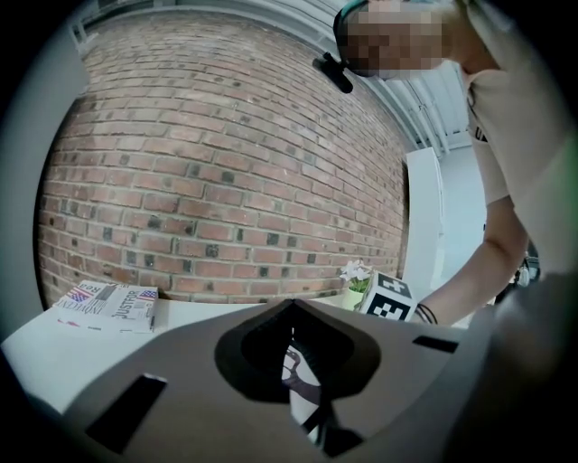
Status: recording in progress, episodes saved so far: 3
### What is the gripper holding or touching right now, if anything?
A black-and-white patterned object, seemingly

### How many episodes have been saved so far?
3 episodes

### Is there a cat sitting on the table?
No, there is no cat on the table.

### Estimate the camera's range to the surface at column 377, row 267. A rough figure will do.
About 0.81 m.

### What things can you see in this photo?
I can see a brick wall, a white table, a magazine or book, a small potted flower, a cube with black-and-white markers, a person wearing something on their head, and part of the gripper.

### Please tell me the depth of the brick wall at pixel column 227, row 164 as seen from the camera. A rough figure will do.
About 0.39 m.

